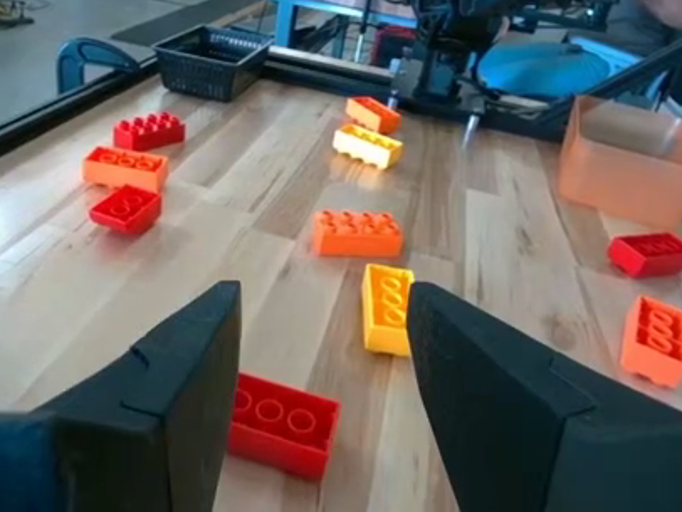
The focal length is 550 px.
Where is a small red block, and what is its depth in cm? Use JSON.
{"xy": [283, 433], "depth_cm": 25.9}
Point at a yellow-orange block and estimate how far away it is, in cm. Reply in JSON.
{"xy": [387, 282], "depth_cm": 36.2}
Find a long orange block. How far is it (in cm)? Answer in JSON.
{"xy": [655, 350], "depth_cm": 33.4}
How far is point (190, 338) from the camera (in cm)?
7.8
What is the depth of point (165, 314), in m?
0.337
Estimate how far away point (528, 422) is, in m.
0.067
